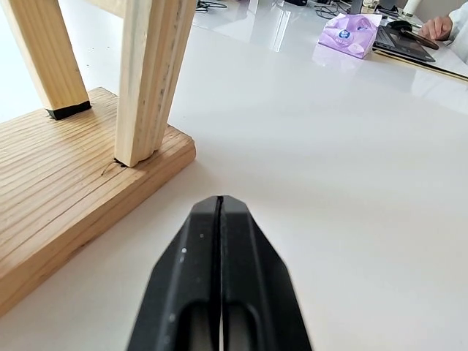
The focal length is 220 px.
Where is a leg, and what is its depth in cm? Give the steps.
Position in the image: (36, 21)
Opposite edges: (26, 61), (70, 43)
Span in the image = sqrt((70 - 26)^2 + (61 - 43)^2) = 48 px
Physical span: about 3.6 cm
Distance = focal length * physical span / span in the image = 220 * 3.6 / 48 = 16.5 cm
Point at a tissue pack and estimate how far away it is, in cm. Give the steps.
Position in the image: (349, 34)
Opposite edges: (328, 22), (374, 38)
Span in the image = sqrt((374 - 328)^2 + (38 - 22)^2) = 49 px
Physical span: about 11.4 cm
Distance = focal length * physical span / span in the image = 220 * 11.4 / 49 = 51.2 cm
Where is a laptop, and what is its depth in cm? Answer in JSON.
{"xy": [390, 42], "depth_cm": 62.8}
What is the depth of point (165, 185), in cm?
19.3
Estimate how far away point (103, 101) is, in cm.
22.4
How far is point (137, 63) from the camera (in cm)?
12.0
